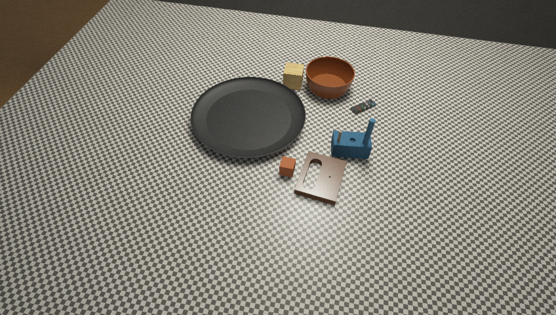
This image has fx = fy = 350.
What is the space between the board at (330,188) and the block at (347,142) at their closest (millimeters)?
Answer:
14 mm
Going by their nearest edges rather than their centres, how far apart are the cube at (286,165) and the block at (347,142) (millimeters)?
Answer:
87 mm
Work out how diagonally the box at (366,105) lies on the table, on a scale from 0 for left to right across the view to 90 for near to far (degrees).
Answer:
30 deg
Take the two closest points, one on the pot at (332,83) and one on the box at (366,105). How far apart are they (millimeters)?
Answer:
44 mm
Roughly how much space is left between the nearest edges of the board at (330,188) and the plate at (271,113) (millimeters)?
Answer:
41 mm
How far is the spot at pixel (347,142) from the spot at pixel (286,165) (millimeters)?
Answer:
145 mm
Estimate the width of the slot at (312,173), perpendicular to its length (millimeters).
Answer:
26 mm
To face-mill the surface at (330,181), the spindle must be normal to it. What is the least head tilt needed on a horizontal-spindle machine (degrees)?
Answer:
89 deg
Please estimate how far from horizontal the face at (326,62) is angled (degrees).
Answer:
80 deg
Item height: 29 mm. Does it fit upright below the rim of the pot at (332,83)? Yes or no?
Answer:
yes
